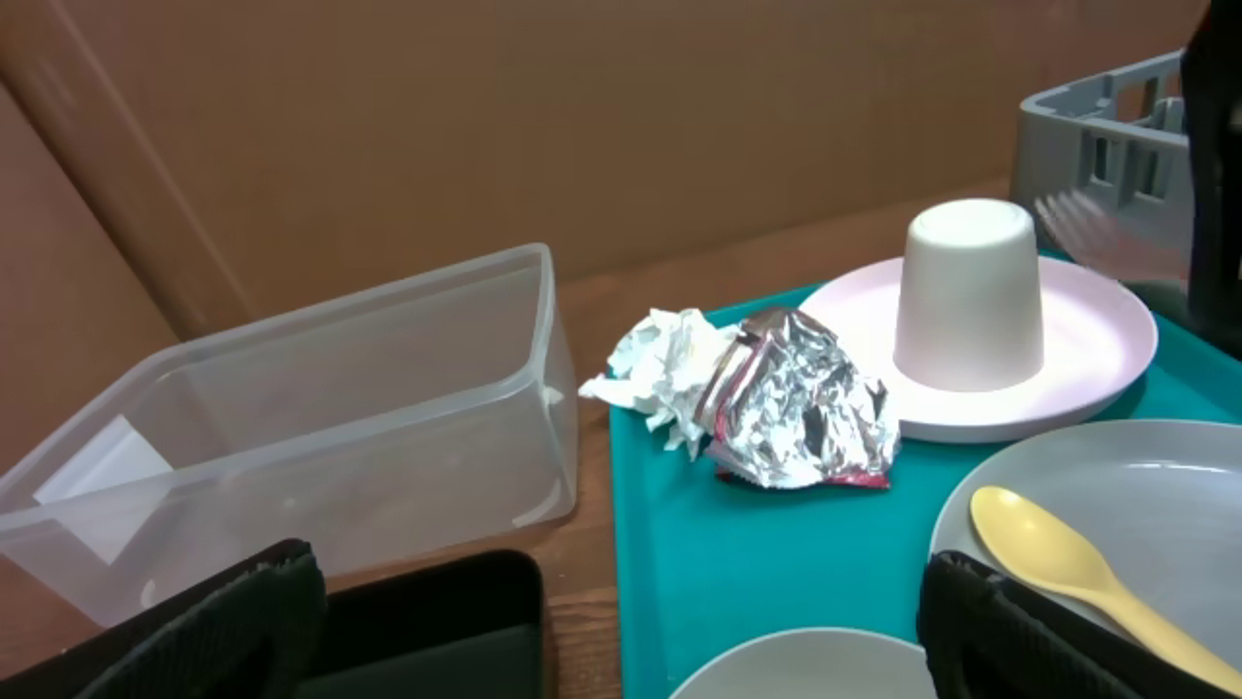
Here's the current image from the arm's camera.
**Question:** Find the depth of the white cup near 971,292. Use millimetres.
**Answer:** 311 mm.

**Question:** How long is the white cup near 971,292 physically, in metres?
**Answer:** 0.101 m.

